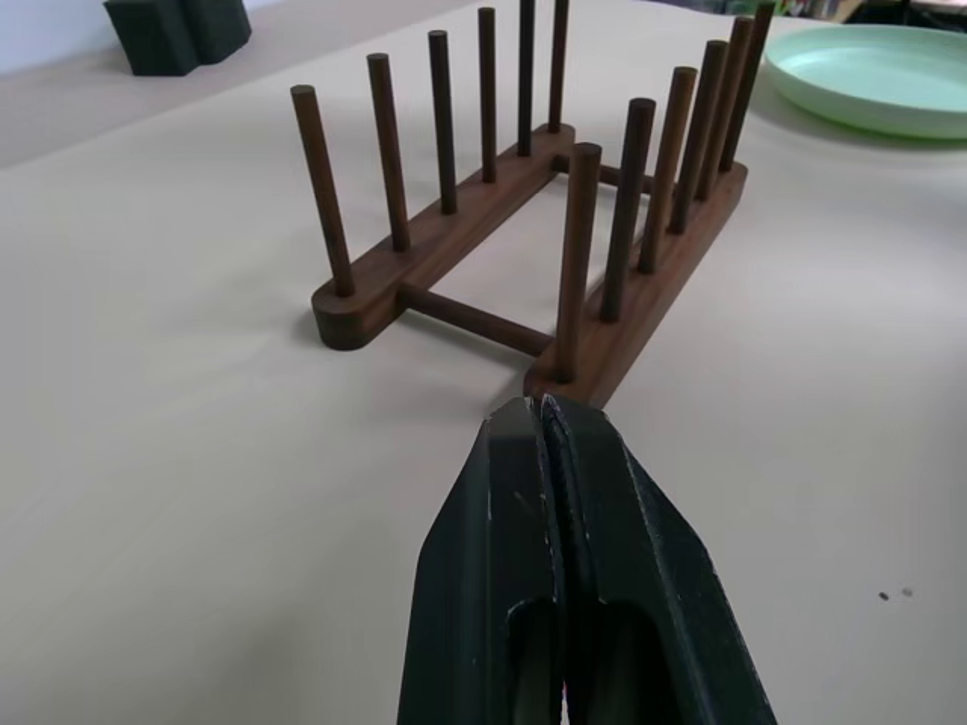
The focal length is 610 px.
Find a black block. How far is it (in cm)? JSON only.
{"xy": [153, 30], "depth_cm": 47.7}
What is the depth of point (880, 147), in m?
0.368
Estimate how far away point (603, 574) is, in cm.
6.0
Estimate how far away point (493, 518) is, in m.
0.066
